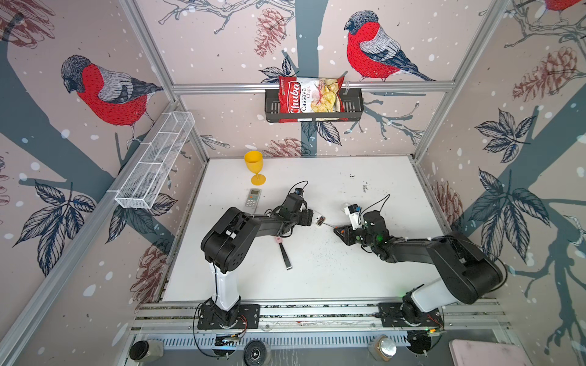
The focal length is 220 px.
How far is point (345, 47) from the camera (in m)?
0.86
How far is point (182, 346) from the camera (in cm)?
70.3
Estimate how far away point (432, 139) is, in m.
1.15
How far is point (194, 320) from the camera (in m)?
0.72
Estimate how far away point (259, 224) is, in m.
0.55
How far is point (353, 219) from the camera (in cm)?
84.3
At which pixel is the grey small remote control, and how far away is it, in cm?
(253, 197), 105.9 cm
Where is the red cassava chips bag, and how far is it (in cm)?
(300, 99), 88.5 cm
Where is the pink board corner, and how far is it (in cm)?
(465, 352), 66.4 cm
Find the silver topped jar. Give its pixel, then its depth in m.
(382, 348), 0.602 m
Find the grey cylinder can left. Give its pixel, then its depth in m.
(146, 350), 0.616 m
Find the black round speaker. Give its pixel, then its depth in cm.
(254, 353), 59.0 cm
